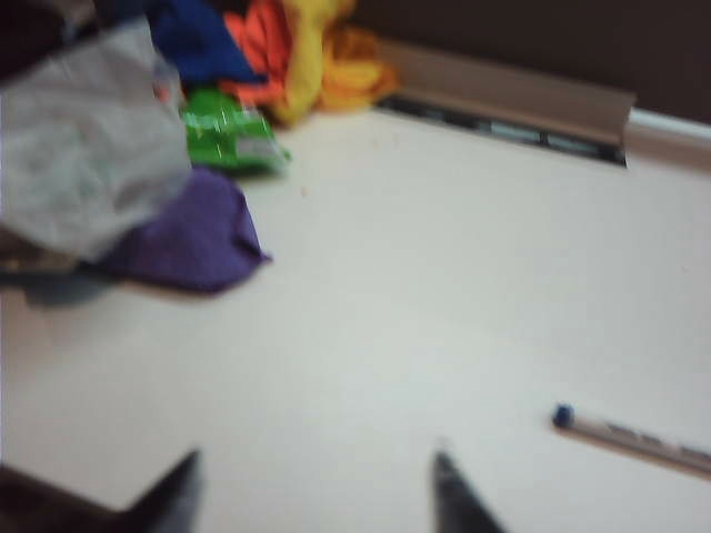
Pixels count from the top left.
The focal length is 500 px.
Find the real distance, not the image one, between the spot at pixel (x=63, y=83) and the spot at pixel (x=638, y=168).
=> That's roughly 63.7 cm.
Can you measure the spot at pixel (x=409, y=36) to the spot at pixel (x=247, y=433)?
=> My estimate is 61.1 cm.
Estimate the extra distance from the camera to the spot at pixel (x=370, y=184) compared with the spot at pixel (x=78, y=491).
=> Close to 26.5 cm.
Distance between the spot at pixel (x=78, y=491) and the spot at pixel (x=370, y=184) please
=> Approximately 39.4 cm.
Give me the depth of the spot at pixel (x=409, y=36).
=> The camera is 73.3 cm from the spot at pixel (x=409, y=36).
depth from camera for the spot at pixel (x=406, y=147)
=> Estimated at 63.8 cm.
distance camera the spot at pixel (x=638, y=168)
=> Roughly 64.8 cm from the viewpoint.
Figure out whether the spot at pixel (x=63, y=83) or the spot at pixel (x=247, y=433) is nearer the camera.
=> I'd say the spot at pixel (x=247, y=433).
